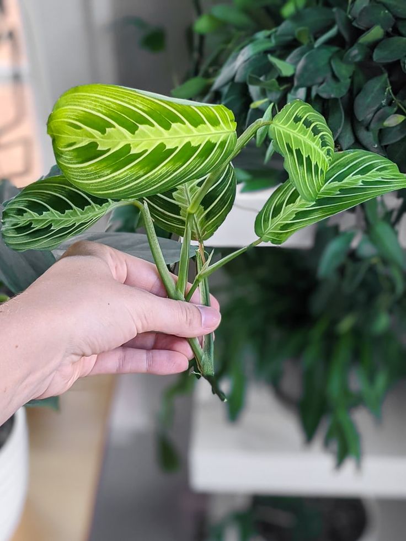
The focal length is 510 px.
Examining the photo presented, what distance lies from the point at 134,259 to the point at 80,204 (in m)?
0.07

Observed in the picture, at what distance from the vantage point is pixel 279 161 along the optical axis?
0.40 metres

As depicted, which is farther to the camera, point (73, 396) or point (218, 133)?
point (73, 396)

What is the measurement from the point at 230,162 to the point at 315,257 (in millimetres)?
417

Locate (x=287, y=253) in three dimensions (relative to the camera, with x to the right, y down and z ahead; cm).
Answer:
(12, -2, 74)

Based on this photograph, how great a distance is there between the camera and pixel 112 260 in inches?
12.7

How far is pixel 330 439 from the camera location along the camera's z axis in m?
0.72

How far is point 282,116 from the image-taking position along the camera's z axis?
0.23 m

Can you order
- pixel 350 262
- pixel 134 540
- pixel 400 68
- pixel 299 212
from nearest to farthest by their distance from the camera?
pixel 299 212, pixel 400 68, pixel 350 262, pixel 134 540

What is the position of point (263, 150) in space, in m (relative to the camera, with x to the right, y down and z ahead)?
(0.05, -0.09, 0.40)

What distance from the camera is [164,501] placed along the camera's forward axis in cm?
116

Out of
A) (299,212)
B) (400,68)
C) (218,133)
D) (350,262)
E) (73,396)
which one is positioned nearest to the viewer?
(218,133)

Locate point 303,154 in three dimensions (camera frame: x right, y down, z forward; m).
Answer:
(0.05, -0.05, 0.23)

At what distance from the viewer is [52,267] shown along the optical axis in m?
0.30

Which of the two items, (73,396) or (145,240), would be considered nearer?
(145,240)

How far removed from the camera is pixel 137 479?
45.1 inches

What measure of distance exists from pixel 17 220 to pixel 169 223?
0.28ft

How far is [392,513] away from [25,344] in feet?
3.46

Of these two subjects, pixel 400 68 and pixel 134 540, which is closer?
pixel 400 68

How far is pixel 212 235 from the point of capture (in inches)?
12.4

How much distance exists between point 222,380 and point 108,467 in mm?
519

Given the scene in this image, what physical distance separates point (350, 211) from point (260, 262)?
0.32 metres

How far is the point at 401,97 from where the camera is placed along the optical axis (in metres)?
0.32
